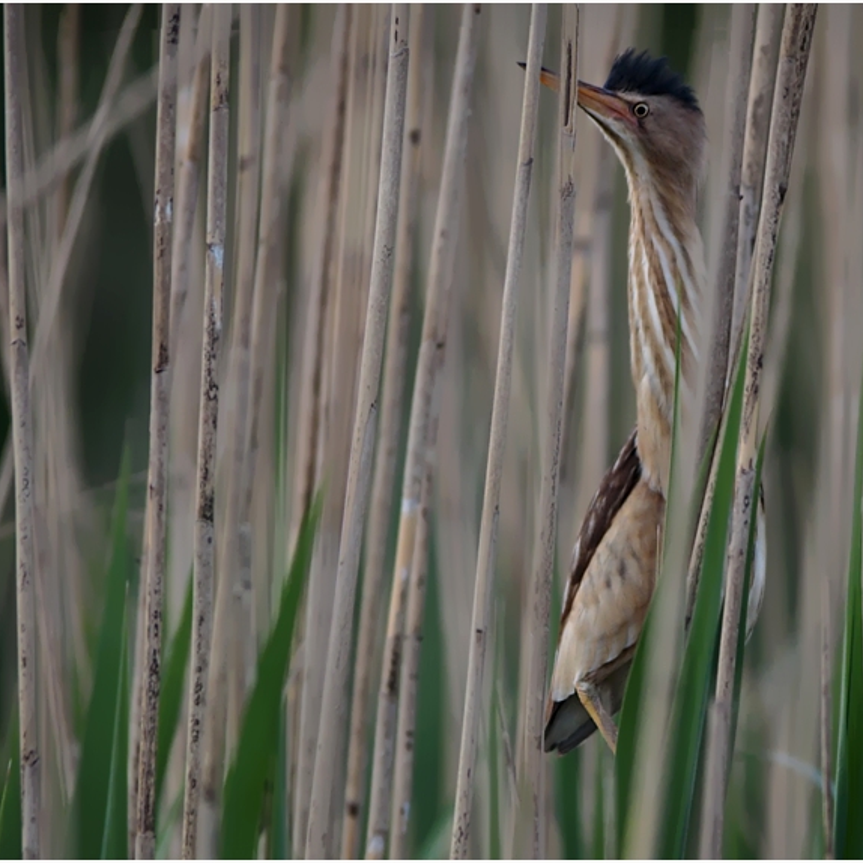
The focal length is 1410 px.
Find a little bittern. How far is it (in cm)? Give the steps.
Pixel: (654, 333)
Edges: (612, 747), (666, 68)
Apparent size = sqrt((666 - 612)**2 + (747 - 68)**2) = 681 px
Actual size ~ 36.7 cm
Distance from the camera = focal length * actual size / apparent size = 1410 * 36.7 / 681 = 76.0 cm
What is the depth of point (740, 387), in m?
0.59
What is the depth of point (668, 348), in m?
0.75
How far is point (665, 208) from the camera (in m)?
0.77
